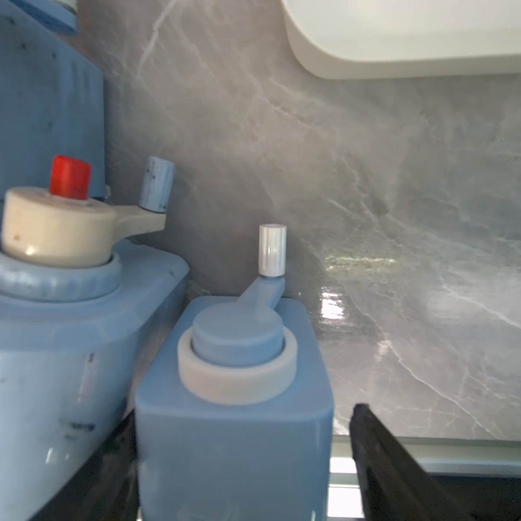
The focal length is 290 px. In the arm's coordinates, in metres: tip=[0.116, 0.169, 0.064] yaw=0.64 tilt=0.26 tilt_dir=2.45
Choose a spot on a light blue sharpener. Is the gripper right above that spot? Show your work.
Light blue sharpener: pixel (231, 361)
Going straight down, the gripper lands at: (253, 421)
Offset right in the picture ~ -0.005 m
Offset up in the picture ~ 0.028 m
Picture right, in the arm's axes = (cos(yaw), sin(yaw)) = (cos(0.64), sin(0.64)) = (0.802, 0.597)
Picture up, in the arm's axes = (-sin(yaw), cos(yaw)) = (-0.597, 0.802)
Move = offset right * picture right + offset up * picture up = -0.005 * (0.802, 0.597) + 0.028 * (-0.597, 0.802) = (-0.021, 0.019) m
New position = tip + move = (0.116, 0.169) + (-0.021, 0.019) = (0.095, 0.188) m
Length of the move = sqrt((-0.021)**2 + 0.019**2) = 0.028 m
Lined up (within 0.02 m)? 0.028 >= 0.02, so no
